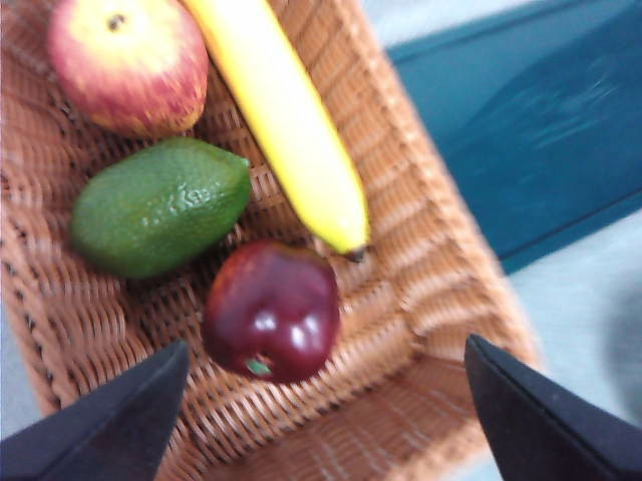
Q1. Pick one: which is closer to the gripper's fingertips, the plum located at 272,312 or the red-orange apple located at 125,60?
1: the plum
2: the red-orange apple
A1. 1

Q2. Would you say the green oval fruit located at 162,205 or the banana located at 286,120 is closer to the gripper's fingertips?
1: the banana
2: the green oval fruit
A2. 2

